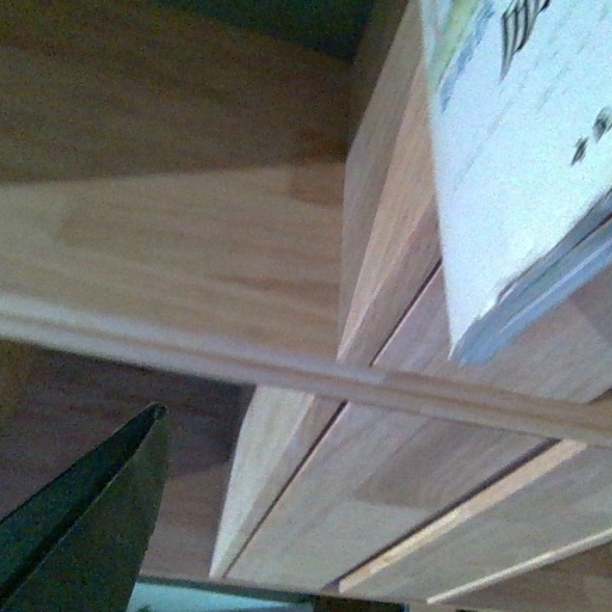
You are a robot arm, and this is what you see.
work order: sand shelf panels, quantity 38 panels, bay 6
Q: Tell me whether the jaws would still fall short of the book at 559,139 once pushed 6cm along their axis. Yes or no?
A: no
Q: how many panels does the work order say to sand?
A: 38 panels
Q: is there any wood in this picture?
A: yes, there's light brown wood across much of it.
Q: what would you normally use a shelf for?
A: it's normally used for storing or displaying things.
Q: Vertically, in the gripper's view, how far is the book at 559,139 from the jaws' center line?
A: up by 4.3cm
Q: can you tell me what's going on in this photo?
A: it's a tilted, grainy close-up of light wooden shelving, with a white printed book or booklet at the top right and a dark pointed gripper finger at the lower left.
